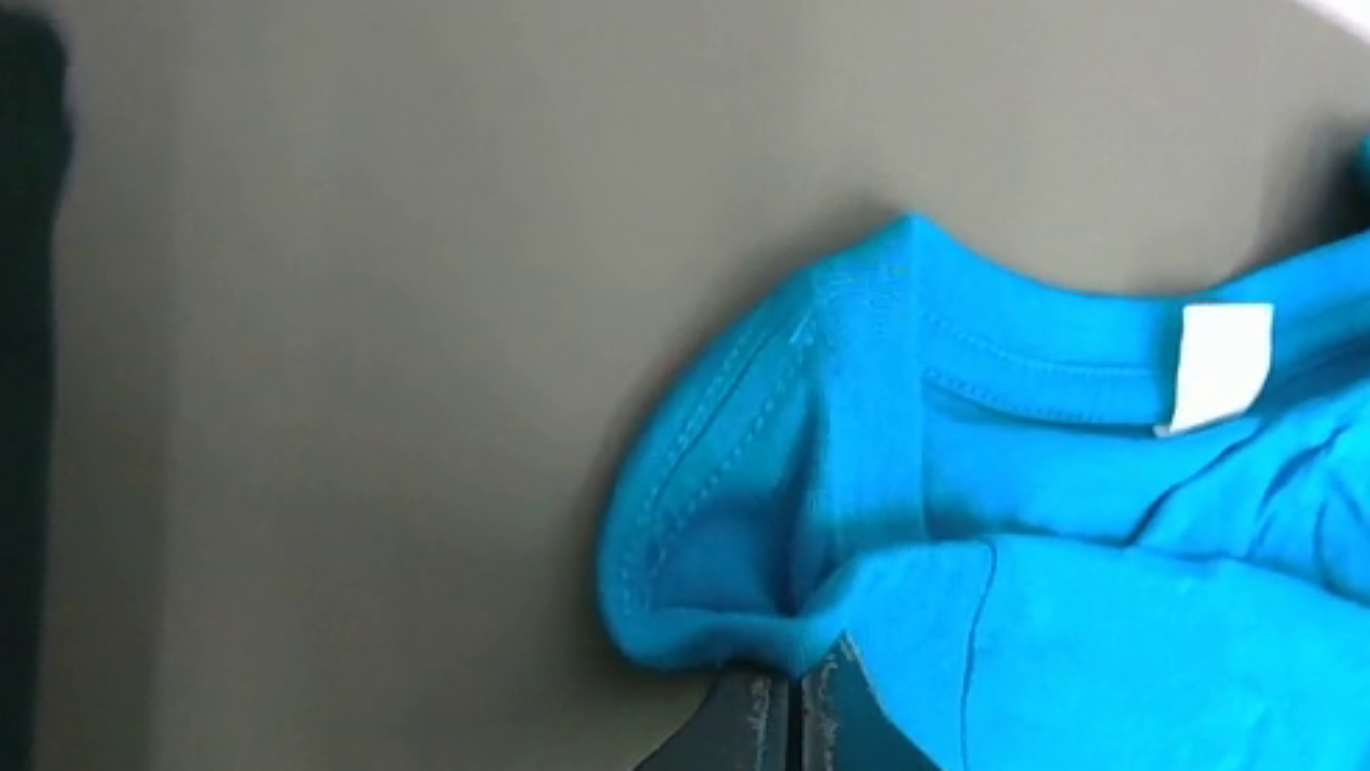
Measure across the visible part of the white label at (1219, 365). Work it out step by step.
Physical span ≈ 2.2 cm
Endpoints: (1205, 424), (1234, 305)
Span in the image = √((1234 − 1205)² + (424 − 305)²) = 122 px
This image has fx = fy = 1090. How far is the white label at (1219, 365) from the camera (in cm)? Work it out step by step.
Distance from the camera = focal length × physical span ÷ span in the image = 1090 × 2.2 ÷ 122 = 19.7 cm
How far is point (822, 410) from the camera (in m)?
0.15
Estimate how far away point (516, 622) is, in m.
0.13
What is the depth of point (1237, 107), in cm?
19.9
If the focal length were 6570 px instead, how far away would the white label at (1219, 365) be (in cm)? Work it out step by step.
Distance from the camera = focal length × physical span ÷ span in the image = 6570 × 2.2 ÷ 122 = 118.5 cm
